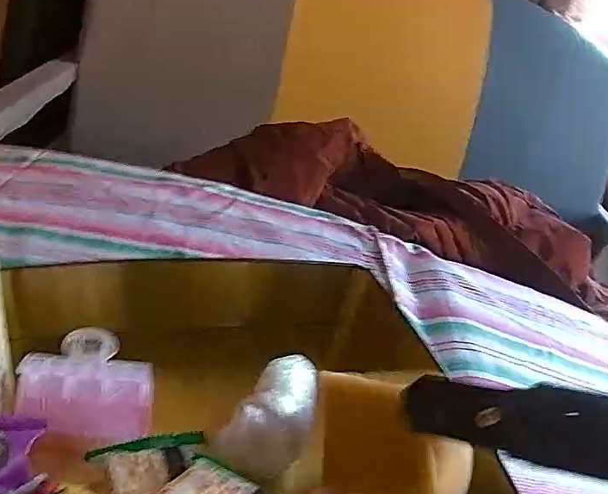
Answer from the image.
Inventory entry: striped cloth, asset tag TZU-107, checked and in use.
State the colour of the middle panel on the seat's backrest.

The middle panel is yellow.

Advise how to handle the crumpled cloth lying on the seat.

Pinch a raised fold and lift gently

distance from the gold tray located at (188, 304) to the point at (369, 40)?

78.8 cm.

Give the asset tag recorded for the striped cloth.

TZU-107

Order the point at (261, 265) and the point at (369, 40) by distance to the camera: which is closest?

The point at (261, 265).

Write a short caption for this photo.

Assorted items in a bin by a cushioned seat

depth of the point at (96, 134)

95.8 cm.

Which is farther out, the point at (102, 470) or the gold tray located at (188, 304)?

The gold tray located at (188, 304).

